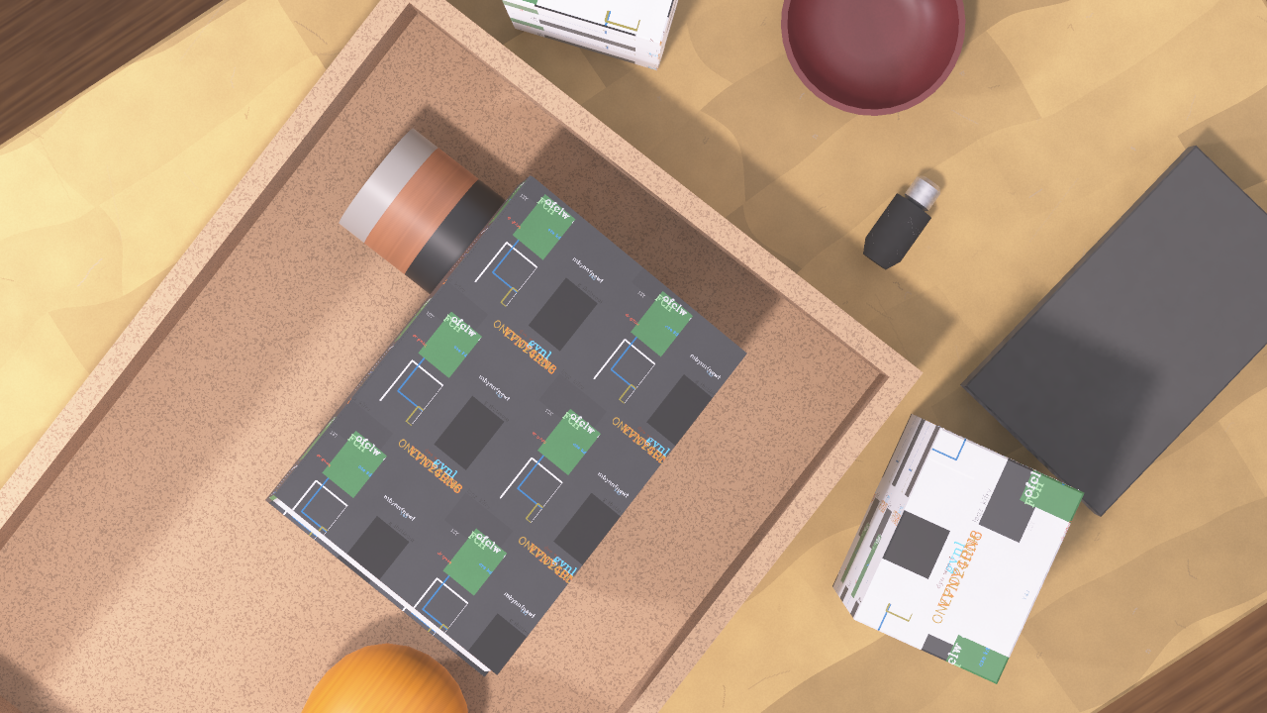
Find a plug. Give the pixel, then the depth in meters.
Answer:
(901, 223), 1.856 meters

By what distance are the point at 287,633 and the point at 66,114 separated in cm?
26.8

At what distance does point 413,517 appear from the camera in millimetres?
1754

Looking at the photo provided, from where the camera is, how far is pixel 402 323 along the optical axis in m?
1.874

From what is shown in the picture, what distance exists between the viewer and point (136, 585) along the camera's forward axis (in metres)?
1.876

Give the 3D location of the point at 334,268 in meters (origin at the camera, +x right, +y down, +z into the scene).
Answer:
(-0.142, -0.042, 1.874)

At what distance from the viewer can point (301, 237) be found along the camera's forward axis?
6.146 ft

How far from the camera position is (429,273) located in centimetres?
182.6

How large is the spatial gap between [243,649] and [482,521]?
0.586ft

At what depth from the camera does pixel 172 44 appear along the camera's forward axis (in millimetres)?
1874

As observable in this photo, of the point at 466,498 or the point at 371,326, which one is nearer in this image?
the point at 466,498

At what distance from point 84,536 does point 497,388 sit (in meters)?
0.238

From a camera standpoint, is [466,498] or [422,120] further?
[422,120]

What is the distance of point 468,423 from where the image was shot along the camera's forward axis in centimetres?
176.4

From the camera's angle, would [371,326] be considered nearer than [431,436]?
No

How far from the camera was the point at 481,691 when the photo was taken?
1877mm

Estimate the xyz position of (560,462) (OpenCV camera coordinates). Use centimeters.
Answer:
(-3.3, 4.8, 177.1)

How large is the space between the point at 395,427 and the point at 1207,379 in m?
0.387
